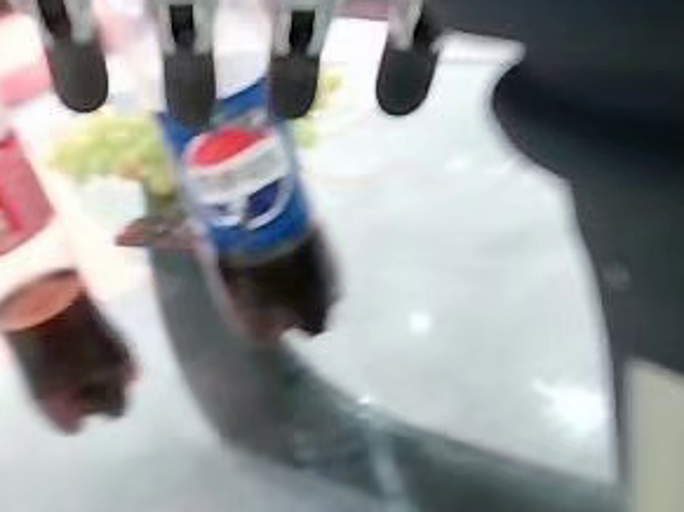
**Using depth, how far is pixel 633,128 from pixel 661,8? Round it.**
around 1 cm

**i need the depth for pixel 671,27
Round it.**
around 5 cm

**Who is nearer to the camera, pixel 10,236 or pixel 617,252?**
pixel 617,252

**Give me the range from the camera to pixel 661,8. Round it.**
around 5 cm

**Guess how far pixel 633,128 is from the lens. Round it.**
around 5 cm

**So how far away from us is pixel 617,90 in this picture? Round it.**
around 5 cm

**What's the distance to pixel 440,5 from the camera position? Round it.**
around 6 cm

